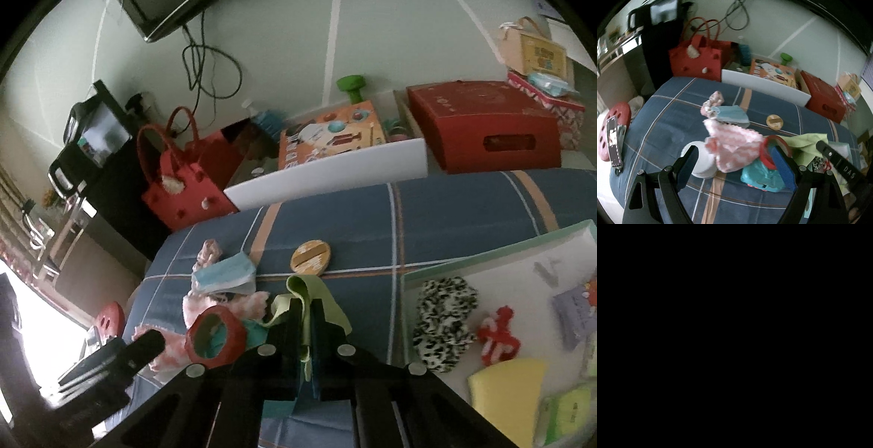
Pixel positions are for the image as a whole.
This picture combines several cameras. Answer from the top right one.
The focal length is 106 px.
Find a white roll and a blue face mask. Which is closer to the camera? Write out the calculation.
White roll: at (704, 160), depth ≈ 13.4 cm
Blue face mask: at (731, 113), depth ≈ 26.8 cm
Compare the depths: 13.4 < 26.8
Answer: white roll
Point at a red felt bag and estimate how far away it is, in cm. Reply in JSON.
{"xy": [699, 58], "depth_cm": 39.3}
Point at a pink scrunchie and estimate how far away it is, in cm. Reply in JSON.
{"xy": [714, 100], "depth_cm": 29.5}
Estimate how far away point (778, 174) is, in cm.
14.1
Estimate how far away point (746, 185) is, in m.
0.198
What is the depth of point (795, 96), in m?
0.392
